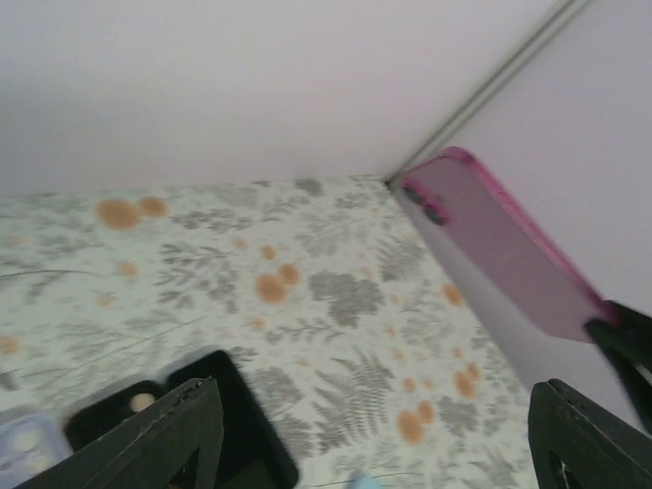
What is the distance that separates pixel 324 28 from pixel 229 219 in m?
0.252

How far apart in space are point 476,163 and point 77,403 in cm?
34.6

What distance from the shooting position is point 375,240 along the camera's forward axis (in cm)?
72.0

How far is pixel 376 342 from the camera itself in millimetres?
584

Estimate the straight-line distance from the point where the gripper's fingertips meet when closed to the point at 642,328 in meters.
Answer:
0.184

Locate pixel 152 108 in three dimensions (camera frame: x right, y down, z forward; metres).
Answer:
(-0.160, -0.126, 0.425)

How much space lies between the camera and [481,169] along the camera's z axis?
193mm

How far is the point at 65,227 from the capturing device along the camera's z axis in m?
0.438

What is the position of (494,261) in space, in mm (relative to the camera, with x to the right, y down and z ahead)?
(96, 10, 243)

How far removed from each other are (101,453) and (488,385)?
0.693 m

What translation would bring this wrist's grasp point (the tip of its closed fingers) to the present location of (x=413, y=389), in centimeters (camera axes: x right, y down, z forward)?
(10.4, 15.7, 47.6)

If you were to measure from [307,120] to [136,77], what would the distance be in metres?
0.232

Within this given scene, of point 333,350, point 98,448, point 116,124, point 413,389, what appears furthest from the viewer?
point 413,389

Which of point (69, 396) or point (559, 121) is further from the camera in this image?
point (559, 121)

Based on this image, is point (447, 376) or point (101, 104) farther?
point (447, 376)

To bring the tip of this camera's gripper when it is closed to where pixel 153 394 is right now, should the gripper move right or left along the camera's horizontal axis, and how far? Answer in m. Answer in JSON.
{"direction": "left", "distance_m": 0.156}

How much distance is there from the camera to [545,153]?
0.702 m

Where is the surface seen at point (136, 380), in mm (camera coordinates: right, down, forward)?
(-161, 116, 392)

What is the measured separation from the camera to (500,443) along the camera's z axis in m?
0.607

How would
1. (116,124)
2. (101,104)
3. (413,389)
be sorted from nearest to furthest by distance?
(101,104), (116,124), (413,389)

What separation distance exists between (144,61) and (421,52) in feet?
1.154

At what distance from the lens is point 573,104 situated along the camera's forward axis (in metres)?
0.663

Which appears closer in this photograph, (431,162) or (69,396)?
(431,162)

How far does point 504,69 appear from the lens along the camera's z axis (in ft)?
2.333

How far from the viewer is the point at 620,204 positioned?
0.640 m

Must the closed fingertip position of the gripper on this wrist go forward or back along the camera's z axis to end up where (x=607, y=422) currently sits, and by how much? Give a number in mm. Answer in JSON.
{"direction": "back", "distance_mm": 29}

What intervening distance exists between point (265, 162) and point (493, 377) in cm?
48.5
